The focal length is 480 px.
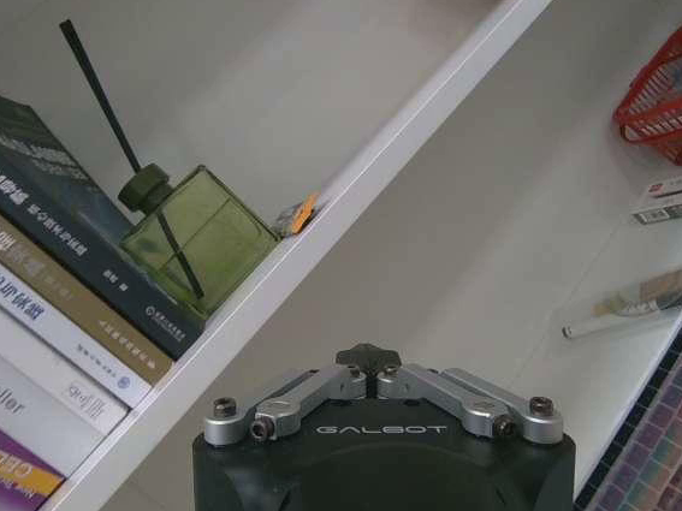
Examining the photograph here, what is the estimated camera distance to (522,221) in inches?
24.55

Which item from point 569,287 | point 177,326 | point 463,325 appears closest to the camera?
point 177,326

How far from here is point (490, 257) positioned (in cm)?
60.5

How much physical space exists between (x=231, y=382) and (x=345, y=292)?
15.7 centimetres

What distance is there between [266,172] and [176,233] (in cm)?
17.8

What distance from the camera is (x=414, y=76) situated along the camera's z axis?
1.923 feet

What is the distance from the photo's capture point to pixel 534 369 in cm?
59.0

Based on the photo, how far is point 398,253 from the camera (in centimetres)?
56.5

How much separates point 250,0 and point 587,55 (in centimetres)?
48.2

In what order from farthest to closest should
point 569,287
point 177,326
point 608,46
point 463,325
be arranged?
point 608,46 → point 569,287 → point 463,325 → point 177,326

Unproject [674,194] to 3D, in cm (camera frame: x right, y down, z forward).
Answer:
(41.7, -7.7, 58.7)

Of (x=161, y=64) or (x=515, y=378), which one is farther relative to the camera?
(x=515, y=378)

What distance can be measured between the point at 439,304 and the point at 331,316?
5.45 inches

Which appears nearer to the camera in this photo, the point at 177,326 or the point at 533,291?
the point at 177,326

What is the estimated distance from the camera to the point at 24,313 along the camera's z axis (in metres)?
0.281

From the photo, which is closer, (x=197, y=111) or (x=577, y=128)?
(x=197, y=111)

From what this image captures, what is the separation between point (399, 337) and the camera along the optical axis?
0.559 meters

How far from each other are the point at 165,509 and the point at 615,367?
48.1 centimetres

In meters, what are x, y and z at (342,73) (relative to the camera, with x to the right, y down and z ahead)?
(0.001, -0.215, 0.557)

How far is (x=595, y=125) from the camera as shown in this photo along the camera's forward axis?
0.673 m

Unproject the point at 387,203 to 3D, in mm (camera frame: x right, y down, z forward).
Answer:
(55, -61, 564)

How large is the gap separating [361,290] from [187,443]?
243mm

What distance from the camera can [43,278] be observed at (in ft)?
0.938
